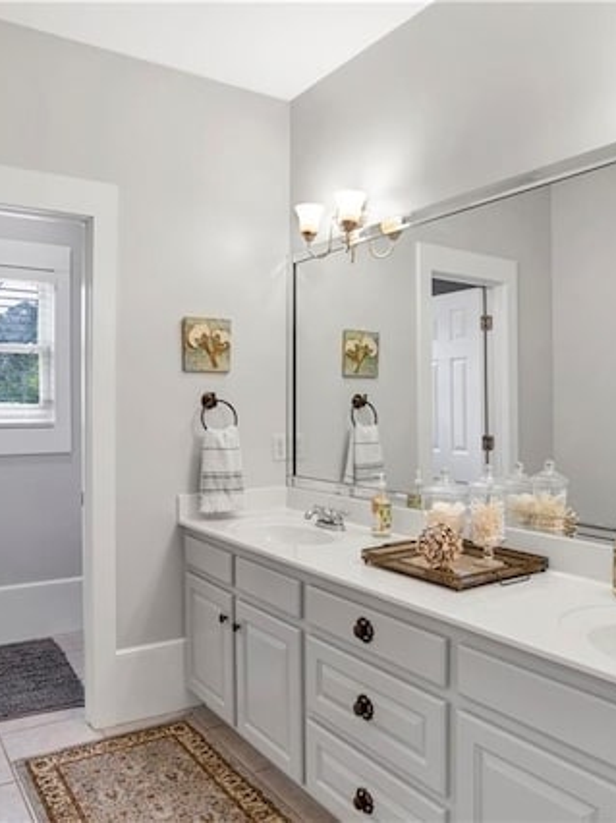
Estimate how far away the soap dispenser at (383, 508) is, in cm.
248.0
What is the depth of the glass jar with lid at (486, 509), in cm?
197.2
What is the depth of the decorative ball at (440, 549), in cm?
188.1
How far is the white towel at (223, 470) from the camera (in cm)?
279.7
